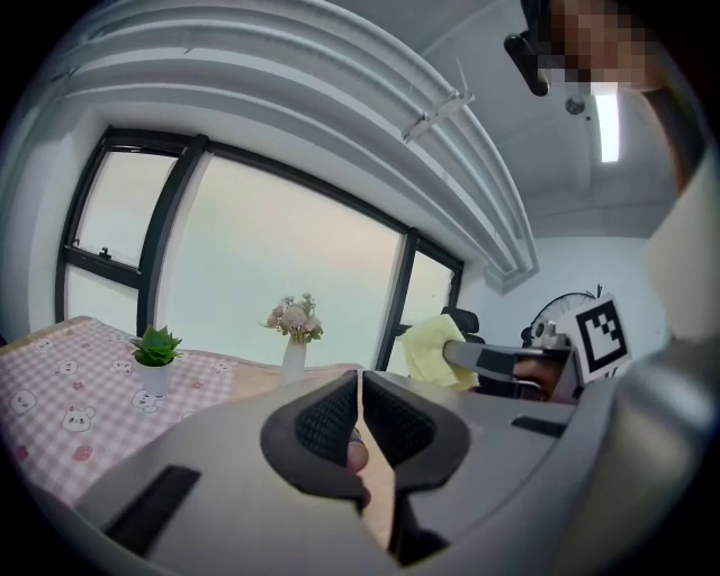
Out of the cloth at (431, 349) and point (368, 271), which one is the farther away? Answer in JSON.
Answer:
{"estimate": "point (368, 271)"}
Out of point (374, 320) and point (264, 153), which one is the farther away? Answer in JSON.
Answer:
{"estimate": "point (374, 320)"}
Out of point (287, 285) and point (397, 407), which one is the farther away? Answer in JSON.
Answer:
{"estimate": "point (287, 285)"}
